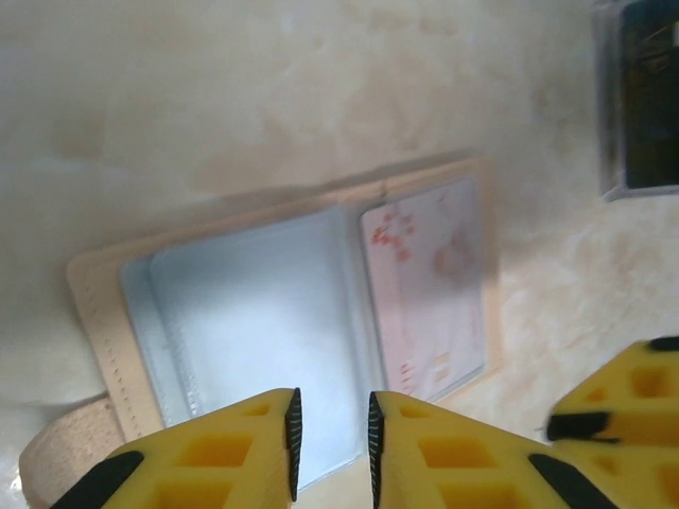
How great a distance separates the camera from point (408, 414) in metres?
0.078

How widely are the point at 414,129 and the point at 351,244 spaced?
52 millimetres

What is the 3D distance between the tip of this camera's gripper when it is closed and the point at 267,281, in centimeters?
5.2

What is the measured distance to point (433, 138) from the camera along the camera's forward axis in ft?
0.544

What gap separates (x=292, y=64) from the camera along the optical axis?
13.1cm

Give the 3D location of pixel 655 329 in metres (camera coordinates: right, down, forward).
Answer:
(0.241, 0.053, 0.308)

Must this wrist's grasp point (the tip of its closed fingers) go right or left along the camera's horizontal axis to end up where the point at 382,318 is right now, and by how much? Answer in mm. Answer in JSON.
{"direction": "right", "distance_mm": 18}

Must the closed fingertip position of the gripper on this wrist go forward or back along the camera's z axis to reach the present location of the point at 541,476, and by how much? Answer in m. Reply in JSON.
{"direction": "back", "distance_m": 0.036}

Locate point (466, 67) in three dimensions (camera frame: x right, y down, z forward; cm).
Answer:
(5.5, -7.8, 16.9)

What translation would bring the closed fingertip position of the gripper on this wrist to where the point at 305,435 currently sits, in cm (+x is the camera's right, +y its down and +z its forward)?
(-1.0, 2.7, 5.1)

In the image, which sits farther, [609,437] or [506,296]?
[506,296]

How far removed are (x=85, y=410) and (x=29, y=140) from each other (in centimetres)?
7.2

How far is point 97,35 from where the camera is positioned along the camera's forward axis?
103 mm

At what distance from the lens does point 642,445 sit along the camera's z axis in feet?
0.339

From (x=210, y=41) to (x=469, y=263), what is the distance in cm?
13.3

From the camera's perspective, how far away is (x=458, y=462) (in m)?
0.071

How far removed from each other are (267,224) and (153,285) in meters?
0.039

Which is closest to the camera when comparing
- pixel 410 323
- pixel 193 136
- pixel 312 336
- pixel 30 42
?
pixel 30 42

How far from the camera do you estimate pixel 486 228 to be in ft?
0.625

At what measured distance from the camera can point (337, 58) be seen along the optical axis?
139 millimetres

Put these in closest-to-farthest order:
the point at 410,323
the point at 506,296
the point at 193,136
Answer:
the point at 193,136 < the point at 410,323 < the point at 506,296

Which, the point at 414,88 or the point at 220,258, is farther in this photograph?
the point at 414,88

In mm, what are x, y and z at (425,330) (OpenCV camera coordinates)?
(39, 30, 173)

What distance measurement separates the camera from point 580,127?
0.218 m

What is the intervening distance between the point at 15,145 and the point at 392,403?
104mm

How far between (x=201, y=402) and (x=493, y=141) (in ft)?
0.519
